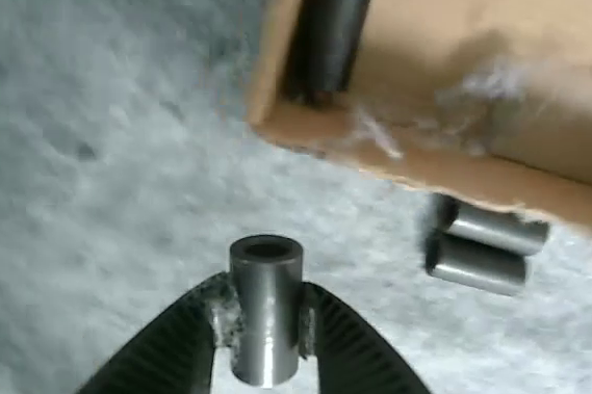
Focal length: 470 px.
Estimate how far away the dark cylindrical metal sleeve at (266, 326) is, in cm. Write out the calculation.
Physical size ~ 3.9 cm
Edge pixels: (266, 235), (266, 387)
Apparent size = 387 - 235 = 152 px
Distance from the camera = focal length * physical size / apparent size = 470 * 3.9 / 152 = 12.1 cm
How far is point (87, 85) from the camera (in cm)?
16.9
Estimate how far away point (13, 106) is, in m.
0.173
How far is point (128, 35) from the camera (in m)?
0.163
